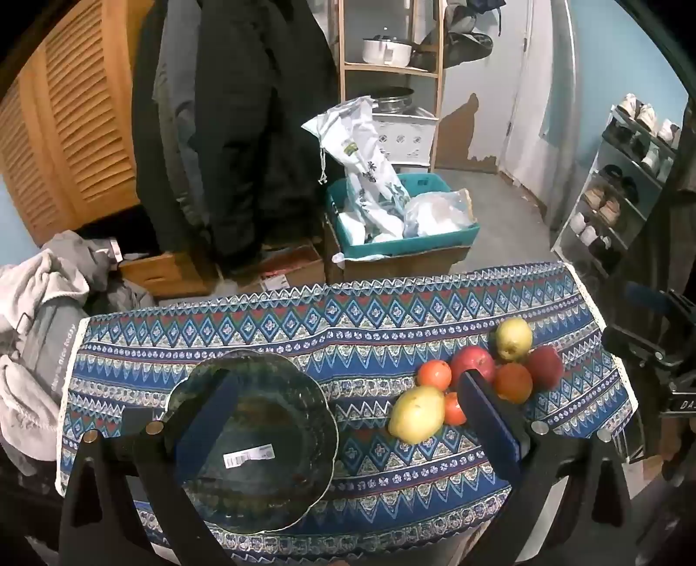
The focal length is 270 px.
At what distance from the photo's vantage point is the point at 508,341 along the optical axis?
35.1cm

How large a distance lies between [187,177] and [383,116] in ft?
1.74

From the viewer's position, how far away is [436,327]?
41.9 centimetres

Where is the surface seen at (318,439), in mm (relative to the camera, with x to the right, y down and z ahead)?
(-33, 171, 279)

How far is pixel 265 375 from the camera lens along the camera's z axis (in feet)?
1.10

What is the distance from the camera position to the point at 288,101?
1.454ft

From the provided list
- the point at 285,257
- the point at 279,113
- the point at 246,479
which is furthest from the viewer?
the point at 285,257

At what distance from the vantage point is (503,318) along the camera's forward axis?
43.2 cm

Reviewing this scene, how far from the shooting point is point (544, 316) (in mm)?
430

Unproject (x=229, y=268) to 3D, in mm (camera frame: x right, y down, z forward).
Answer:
(-403, -87, 854)

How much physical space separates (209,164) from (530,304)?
27.47 inches

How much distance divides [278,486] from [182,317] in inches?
12.38

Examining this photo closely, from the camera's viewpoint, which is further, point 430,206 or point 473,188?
point 473,188

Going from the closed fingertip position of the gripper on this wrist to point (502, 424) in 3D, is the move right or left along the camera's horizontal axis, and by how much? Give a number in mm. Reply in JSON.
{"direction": "right", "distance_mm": 51}

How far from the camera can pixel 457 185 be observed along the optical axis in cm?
147.7

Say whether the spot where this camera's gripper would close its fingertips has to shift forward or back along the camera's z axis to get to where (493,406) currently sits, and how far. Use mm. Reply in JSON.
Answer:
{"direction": "back", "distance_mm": 53}

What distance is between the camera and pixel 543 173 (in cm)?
126.8

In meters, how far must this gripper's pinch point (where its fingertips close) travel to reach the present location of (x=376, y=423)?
0.22

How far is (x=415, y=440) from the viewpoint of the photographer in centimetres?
26.9

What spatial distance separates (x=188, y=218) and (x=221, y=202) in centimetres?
13.2

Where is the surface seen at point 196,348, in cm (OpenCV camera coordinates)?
(-24.7, 9.1, 38.6)

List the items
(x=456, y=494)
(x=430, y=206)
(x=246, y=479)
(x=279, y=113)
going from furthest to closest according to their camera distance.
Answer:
1. (x=430, y=206)
2. (x=279, y=113)
3. (x=246, y=479)
4. (x=456, y=494)

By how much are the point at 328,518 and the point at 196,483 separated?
0.601ft

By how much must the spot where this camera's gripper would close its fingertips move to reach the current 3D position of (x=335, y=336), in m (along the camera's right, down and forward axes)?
(-0.015, 0.025, 0.245)

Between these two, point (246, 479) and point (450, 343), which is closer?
point (246, 479)

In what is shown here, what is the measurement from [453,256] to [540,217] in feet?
4.00

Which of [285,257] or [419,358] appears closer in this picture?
[419,358]
